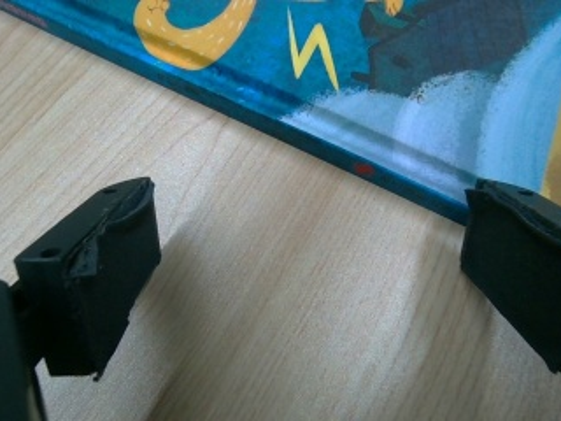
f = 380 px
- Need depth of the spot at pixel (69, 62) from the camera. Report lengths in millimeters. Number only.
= 129
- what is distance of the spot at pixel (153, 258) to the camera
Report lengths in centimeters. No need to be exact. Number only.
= 9
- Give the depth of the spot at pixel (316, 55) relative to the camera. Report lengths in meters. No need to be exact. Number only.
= 0.11
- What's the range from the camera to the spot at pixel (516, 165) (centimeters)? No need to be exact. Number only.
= 9
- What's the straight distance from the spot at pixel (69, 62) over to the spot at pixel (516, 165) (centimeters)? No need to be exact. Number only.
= 14
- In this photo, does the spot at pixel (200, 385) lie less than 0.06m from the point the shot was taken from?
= No
